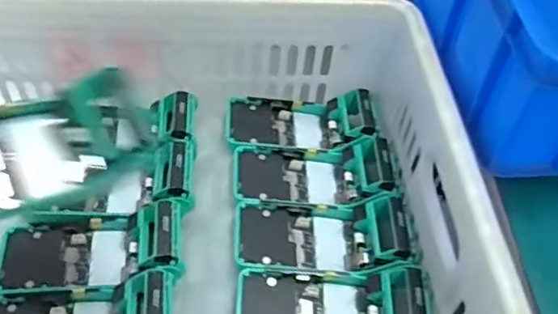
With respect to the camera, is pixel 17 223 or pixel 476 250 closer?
pixel 476 250

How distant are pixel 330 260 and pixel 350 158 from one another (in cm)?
11.9

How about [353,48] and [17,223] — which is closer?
[17,223]

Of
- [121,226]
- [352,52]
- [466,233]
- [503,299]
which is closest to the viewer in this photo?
[503,299]

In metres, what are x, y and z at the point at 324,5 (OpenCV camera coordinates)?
(0.047, -0.157, 0.584)

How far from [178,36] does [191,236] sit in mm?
209

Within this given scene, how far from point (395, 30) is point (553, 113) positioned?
19.7cm

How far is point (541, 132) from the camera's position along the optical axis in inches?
18.81

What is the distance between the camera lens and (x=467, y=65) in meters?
0.551

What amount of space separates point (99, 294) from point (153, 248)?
65 mm

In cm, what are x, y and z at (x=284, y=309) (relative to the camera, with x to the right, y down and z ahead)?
(0.5, 13.8, 51.1)

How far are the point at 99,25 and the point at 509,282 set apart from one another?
0.467 metres

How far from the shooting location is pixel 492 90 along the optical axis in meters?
0.511

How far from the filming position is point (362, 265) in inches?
21.28

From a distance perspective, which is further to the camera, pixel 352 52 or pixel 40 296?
pixel 352 52

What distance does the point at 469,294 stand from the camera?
0.428 m

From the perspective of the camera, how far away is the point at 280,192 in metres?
0.593

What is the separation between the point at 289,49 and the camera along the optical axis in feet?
2.025

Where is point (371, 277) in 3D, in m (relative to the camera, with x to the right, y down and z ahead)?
(0.086, 0.111, 0.521)

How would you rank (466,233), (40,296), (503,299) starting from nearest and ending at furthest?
1. (503,299)
2. (466,233)
3. (40,296)

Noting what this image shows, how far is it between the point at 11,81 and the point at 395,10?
1.418 feet

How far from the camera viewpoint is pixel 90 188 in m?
0.395

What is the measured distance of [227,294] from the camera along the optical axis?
521mm
